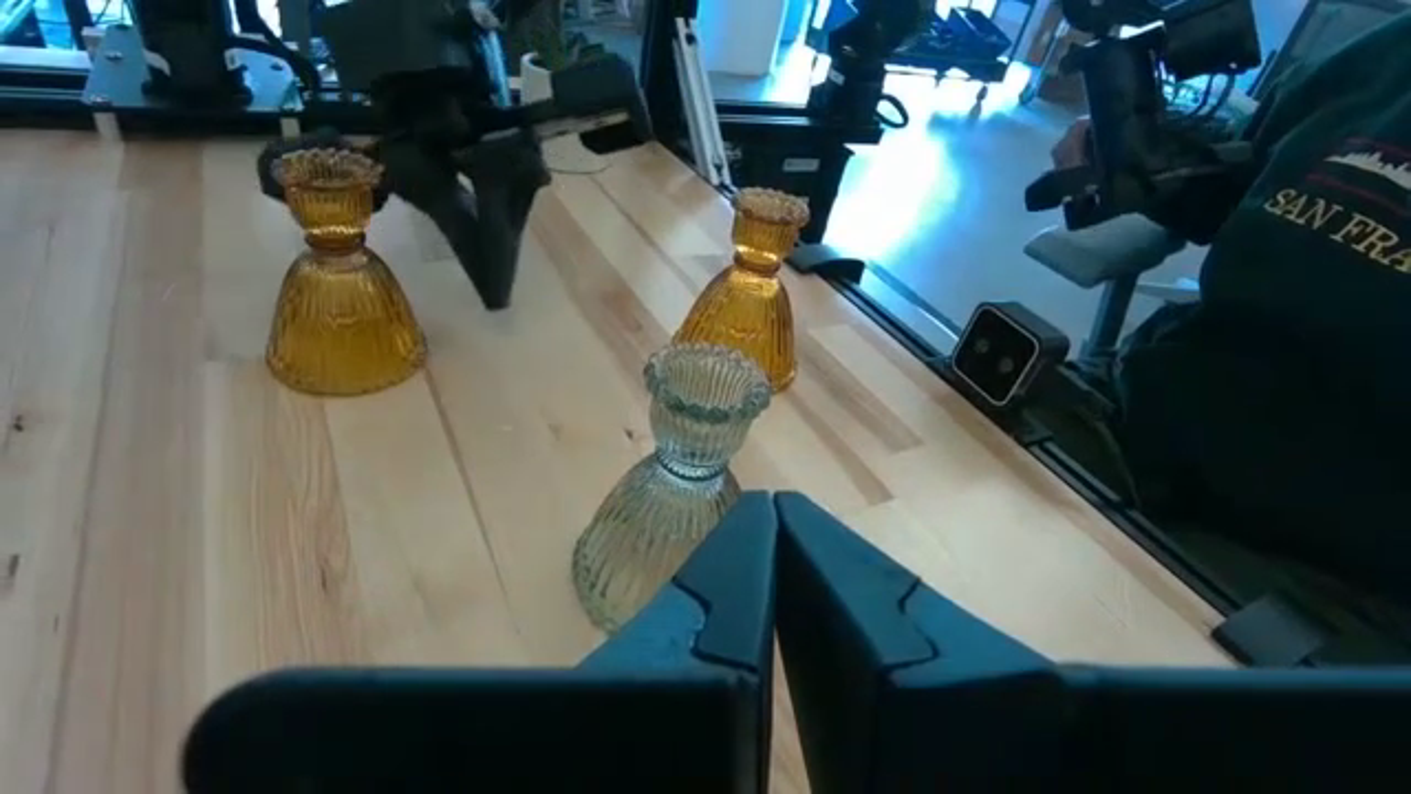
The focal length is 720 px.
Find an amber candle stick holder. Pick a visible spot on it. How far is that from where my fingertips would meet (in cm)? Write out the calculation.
Where the fingertips would meet: at (776, 529), depth ~ 11.0 cm
Amber candle stick holder: at (345, 351), depth ~ 31.8 cm
Forward = object depth - fingertip depth = 31.8 - 11.0 = 20.8 cm
Right of the fingertips ~ -17.4 cm
Down from the fingertips ~ -4.3 cm
Total distance = sqrt(forward**2 + right**2 + down**2) = sqrt(20.8**2 + (-17.4)**2 + (-4.3)**2) = 27.5 cm
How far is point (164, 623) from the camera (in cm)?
22.4
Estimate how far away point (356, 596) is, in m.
0.244
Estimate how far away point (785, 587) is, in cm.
8.8
